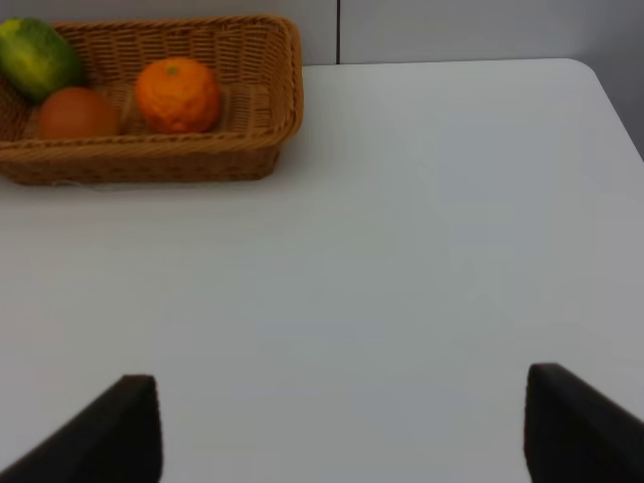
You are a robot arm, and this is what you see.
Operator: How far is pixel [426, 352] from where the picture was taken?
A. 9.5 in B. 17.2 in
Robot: B
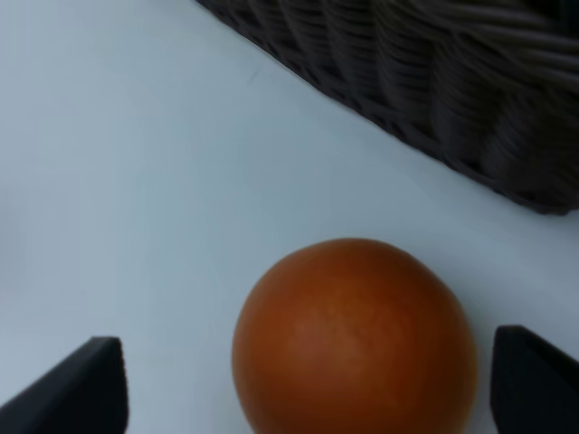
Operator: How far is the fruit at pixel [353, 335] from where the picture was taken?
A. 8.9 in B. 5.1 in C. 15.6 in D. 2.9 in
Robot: B
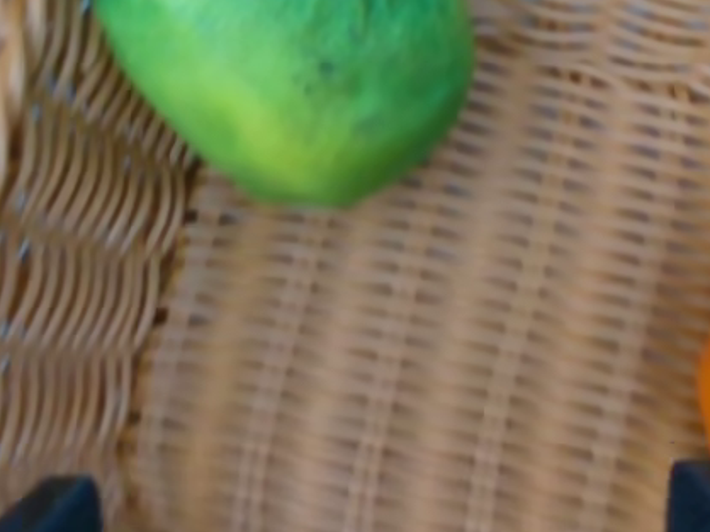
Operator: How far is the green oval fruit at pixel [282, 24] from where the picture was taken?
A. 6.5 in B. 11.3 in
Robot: A
